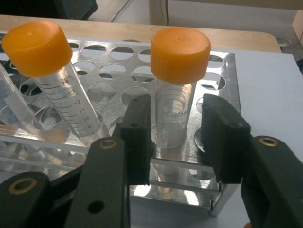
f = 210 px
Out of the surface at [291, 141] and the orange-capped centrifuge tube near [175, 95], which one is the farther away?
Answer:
the surface at [291, 141]
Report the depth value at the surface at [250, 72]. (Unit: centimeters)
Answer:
26.3 cm
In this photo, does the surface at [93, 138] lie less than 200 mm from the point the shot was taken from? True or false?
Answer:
true
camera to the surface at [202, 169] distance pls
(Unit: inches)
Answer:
3.7 in
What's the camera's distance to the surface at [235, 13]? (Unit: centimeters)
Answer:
197.2 cm
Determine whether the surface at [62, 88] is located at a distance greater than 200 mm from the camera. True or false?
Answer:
false
